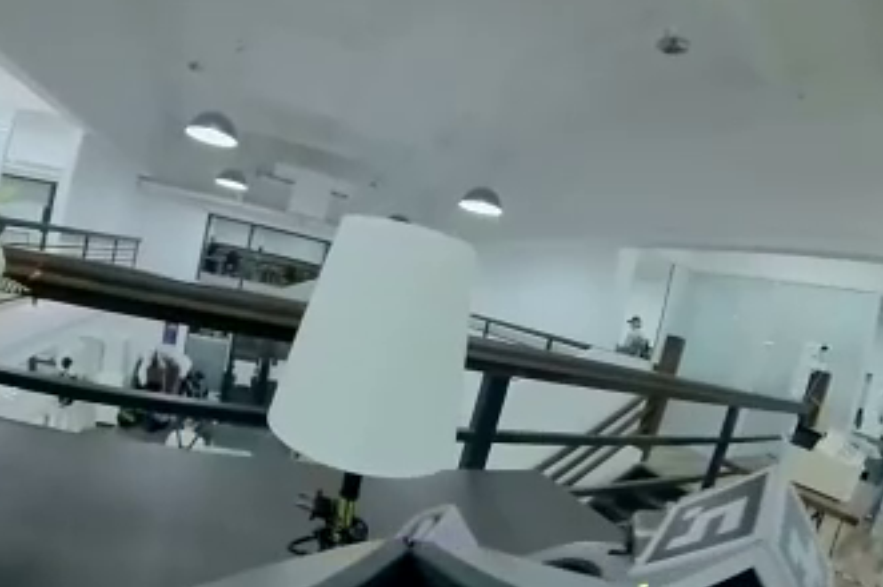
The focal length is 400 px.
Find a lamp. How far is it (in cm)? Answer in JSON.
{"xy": [390, 350], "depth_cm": 27.3}
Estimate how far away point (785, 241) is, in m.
2.523
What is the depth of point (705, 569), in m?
0.112
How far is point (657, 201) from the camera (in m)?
3.510
